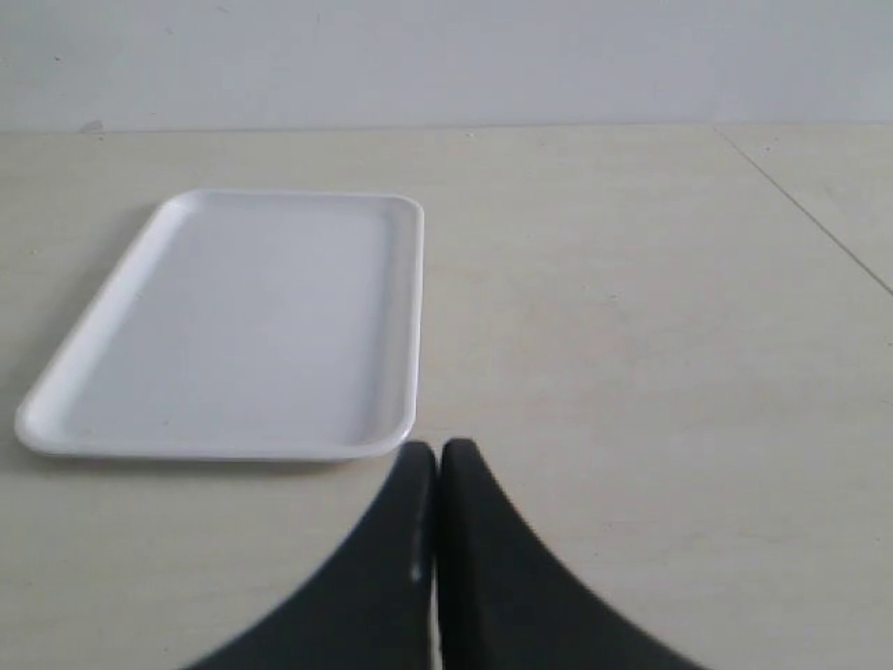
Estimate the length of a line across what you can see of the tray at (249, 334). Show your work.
Physical size ≈ 19.6 cm
Opposite edges: (80, 321), (419, 330)
Size in the image = sqrt((419 - 80)^2 + (330 - 321)^2) = 339 px
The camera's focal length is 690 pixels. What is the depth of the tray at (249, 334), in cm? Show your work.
Distance from the camera = focal length * physical size / size in the image = 690 * 19.6 / 339 = 39.9 cm
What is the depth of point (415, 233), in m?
0.50
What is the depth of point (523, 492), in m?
0.32
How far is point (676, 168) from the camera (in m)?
0.61
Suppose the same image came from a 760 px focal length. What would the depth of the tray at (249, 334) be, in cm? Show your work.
Distance from the camera = focal length * physical size / size in the image = 760 * 19.6 / 339 = 43.9 cm
